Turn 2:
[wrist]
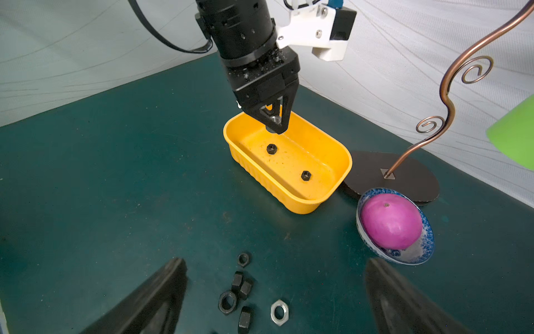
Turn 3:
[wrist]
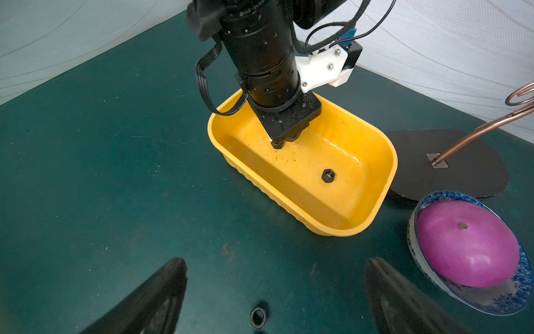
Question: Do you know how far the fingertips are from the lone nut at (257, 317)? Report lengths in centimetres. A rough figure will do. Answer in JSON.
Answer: {"answer_cm": 17}

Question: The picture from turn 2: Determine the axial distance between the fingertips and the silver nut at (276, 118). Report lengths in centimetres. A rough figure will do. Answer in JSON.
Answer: {"answer_cm": 18}

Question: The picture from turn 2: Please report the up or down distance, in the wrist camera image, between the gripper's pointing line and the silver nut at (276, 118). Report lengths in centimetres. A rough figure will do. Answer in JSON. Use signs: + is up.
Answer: {"up_cm": 3}

